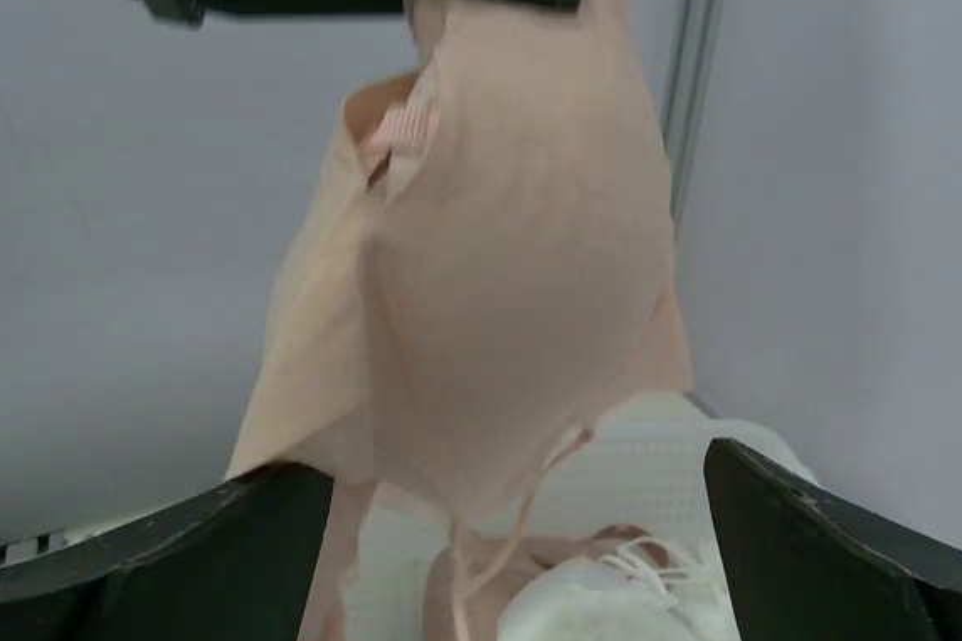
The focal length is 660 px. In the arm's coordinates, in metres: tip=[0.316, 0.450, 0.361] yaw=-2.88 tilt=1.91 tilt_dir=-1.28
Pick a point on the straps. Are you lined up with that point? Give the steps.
Straps: at (401, 130)
Going straight down, the gripper lands at: (518, 456)
Gap right in the picture ≈ -0.027 m
Gap up in the picture ≈ 0.003 m
Picture right, in the arm's axes = (cos(yaw), sin(yaw)) = (cos(-2.88), sin(-2.88)) = (-0.966, -0.259)
Picture up, in the arm's axes = (-sin(yaw), cos(yaw)) = (0.259, -0.966)
Move = gap right × picture right + gap up × picture up = -0.027 × (-0.966, -0.259) + 0.003 × (0.259, -0.966) = (0.027, 0.004) m
Goal = tip + move = (0.316, 0.450) + (0.027, 0.004) = (0.343, 0.454) m
Distance to move = √(0.027² + 0.004²) = 0.027 m
Lined up (within 0.02 m)? 0.027 ≥ 0.02, so no
